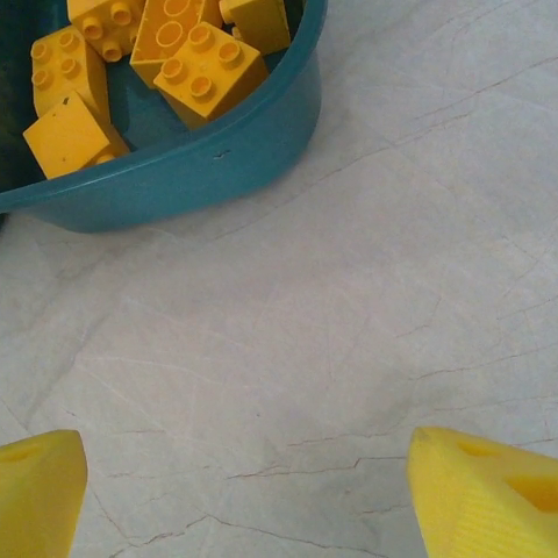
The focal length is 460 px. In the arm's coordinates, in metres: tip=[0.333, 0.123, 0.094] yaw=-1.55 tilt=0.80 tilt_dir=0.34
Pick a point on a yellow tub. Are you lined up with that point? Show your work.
Yellow tub: pixel (220, 163)
Where the gripper would land, going straight down: (314, 435)
Error right in the image ≈ -0.019 m
Error up in the image ≈ 0.089 m
Image right, in the arm's axes = (cos(yaw), sin(yaw)) = (cos(-1.55), sin(-1.55)) = (0.021, -1.000)
Image up, in the arm's axes = (-sin(yaw), cos(yaw)) = (1.000, 0.021)
Move = error right × image right + error up × image up = -0.019 × (0.021, -1.000) + 0.089 × (1.000, 0.021) = (0.089, 0.021) m
Goal = tip + move = (0.333, 0.123) + (0.089, 0.021) = (0.422, 0.144) m
Distance to move = √(0.089² + 0.021²) = 0.091 m
Lined up (within 0.02 m)? 0.091 ≥ 0.02, so no
